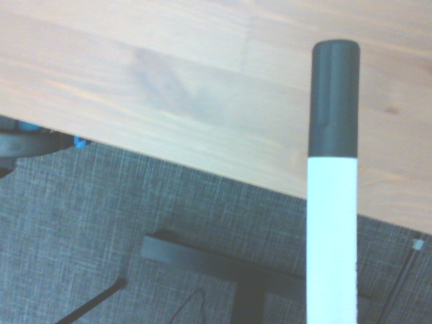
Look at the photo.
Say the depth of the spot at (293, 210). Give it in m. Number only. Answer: 1.150
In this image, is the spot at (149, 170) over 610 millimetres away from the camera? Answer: yes
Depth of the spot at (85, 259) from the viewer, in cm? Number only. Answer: 128.6
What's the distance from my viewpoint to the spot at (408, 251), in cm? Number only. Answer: 113.6
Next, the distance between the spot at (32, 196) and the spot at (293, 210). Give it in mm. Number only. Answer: 694
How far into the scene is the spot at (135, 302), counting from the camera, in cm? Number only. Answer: 130.1
